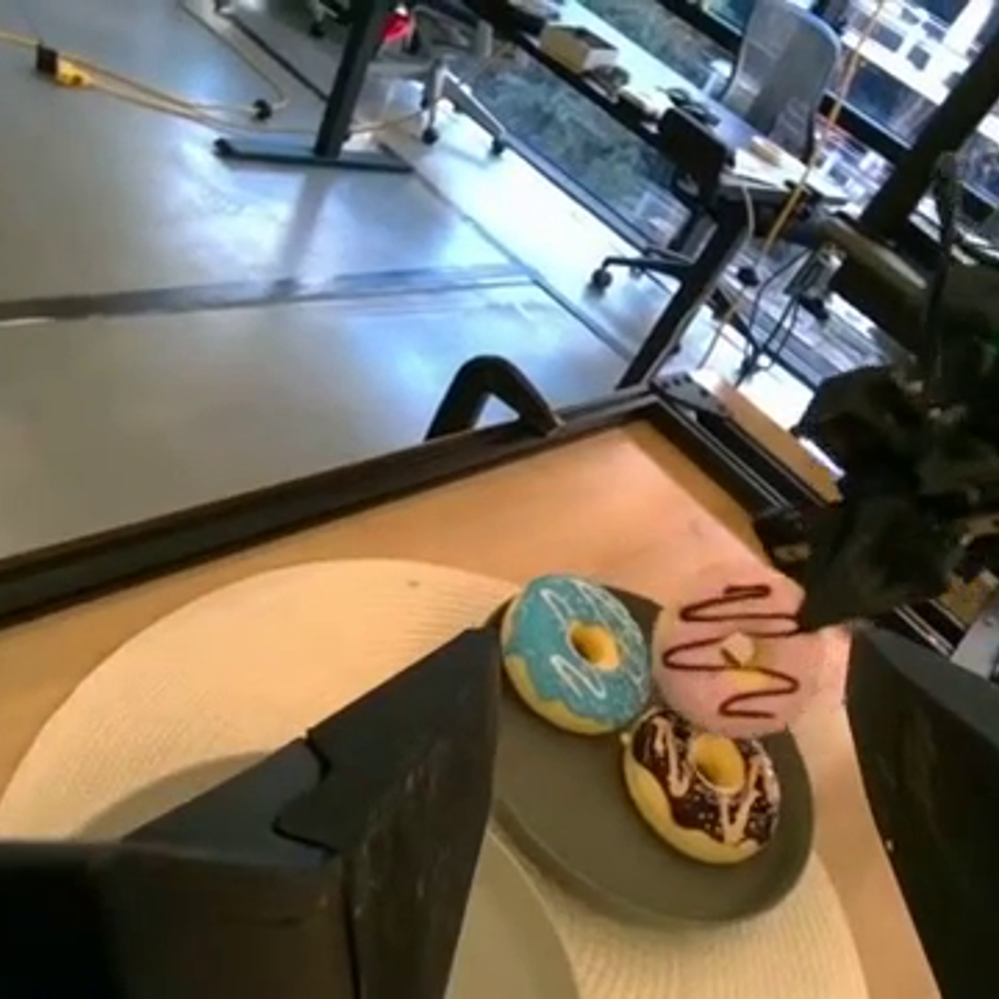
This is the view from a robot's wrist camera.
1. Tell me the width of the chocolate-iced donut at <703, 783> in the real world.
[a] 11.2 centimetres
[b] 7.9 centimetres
b
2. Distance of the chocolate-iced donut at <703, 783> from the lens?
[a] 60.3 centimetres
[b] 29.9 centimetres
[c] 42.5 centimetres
c
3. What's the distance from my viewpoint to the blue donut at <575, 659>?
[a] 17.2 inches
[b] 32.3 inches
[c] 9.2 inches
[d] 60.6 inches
a
